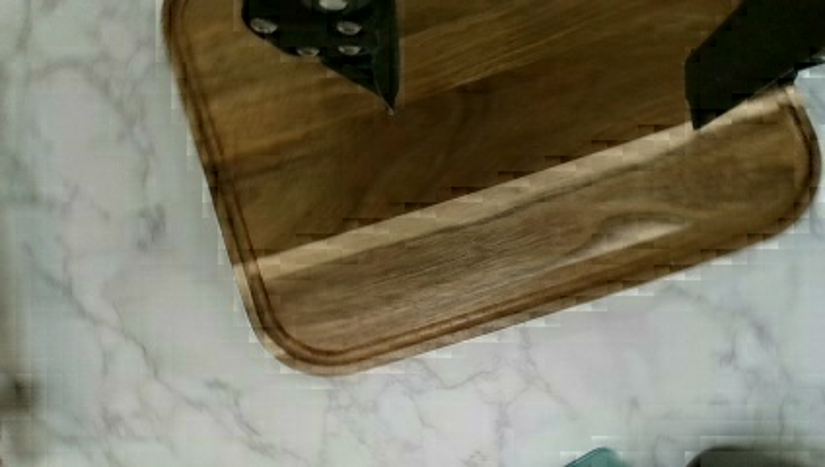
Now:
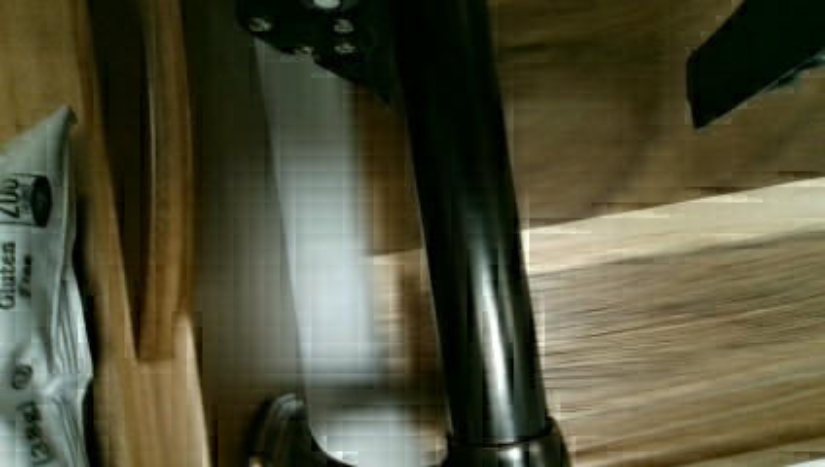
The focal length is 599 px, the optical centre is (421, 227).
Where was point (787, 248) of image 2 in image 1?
[440, 236]
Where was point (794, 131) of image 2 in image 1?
[437, 177]
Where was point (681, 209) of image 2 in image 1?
[384, 223]
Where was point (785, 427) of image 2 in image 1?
[451, 326]
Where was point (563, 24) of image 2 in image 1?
[315, 141]
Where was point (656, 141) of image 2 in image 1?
[367, 192]
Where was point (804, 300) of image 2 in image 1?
[452, 261]
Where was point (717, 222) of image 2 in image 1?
[402, 228]
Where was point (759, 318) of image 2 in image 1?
[430, 272]
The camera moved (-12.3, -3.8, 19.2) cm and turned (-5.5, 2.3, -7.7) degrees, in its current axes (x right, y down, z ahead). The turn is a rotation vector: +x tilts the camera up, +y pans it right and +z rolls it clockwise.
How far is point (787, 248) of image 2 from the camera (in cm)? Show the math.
In image 1: (440, 236)
Lens distortion: small
With the camera's turn undone = (440, 236) rotated by (5.5, -2.3, 7.7) degrees = (419, 179)
Parallax in x = 419 - 787 = -368 px
Pixels from centre = 419 - 421 = -2 px
Depth = (focal length * move right - pixels from centre * move ahead) / parallax = (599 * (-12.3) - (-2) * 19.2) / (-368) = (-7367.7 - (-38.4)) / (-368) = -7329.3 / (-368) = 19.9 cm
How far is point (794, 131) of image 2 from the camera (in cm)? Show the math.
In image 1: (437, 177)
Lens distortion: small
With the camera's turn undone = (437, 177) rotated by (5.5, -2.3, 7.7) degrees = (424, 120)
Parallax in x = 424 - 794 = -370 px
Pixels from centre = 424 - 421 = 3 px
Depth = (focal length * move right - pixels from centre * move ahead) / parallax = (599 * (-12.3) - 3 * 19.2) / (-370) = (-7367.7 - 57.6) / (-370) = -7425.3 / (-370) = 20.1 cm
